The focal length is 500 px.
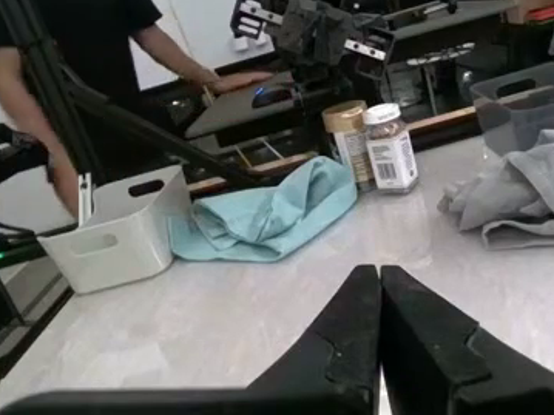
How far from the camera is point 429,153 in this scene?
2.340 feet

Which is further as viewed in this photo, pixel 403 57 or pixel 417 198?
pixel 403 57

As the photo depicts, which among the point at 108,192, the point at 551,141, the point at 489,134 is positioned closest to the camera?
the point at 551,141

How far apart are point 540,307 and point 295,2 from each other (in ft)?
1.26

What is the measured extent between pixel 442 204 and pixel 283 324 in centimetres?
19.4

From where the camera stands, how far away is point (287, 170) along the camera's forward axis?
823mm

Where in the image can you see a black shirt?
(64, 14)

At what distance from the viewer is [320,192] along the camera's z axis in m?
0.59

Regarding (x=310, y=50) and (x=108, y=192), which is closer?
(x=310, y=50)

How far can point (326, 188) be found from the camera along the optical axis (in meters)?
0.59

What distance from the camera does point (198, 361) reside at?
0.42m

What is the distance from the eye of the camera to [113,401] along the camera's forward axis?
0.122ft

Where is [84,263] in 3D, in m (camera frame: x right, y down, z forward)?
(-0.222, 0.065, 0.614)

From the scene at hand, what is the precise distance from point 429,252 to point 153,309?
0.29 meters

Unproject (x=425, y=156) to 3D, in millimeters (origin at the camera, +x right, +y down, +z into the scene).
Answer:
(217, -74, 713)

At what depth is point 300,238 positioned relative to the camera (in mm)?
561

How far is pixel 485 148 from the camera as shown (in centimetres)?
66.4

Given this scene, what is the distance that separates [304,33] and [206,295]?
0.952 ft
